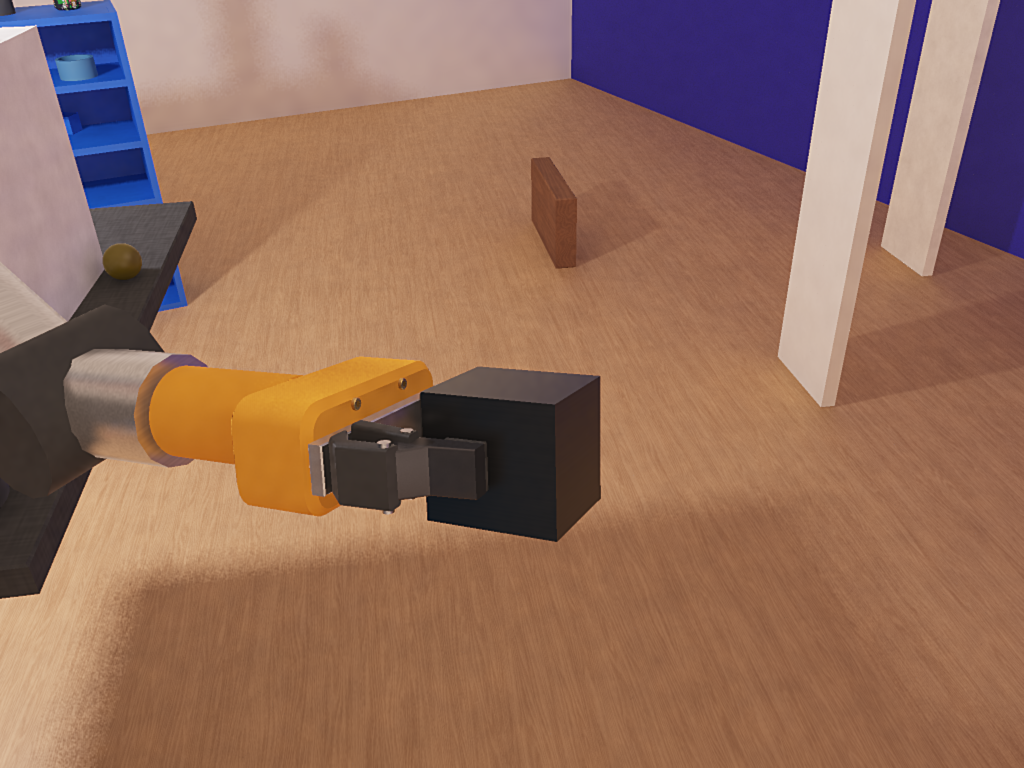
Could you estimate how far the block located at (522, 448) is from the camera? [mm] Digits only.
301

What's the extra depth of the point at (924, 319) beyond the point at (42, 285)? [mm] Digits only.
1518

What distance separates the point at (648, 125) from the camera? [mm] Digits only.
4147

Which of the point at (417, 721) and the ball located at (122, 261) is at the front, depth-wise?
ball located at (122, 261)

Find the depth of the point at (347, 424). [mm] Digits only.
329

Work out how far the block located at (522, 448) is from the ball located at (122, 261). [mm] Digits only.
855

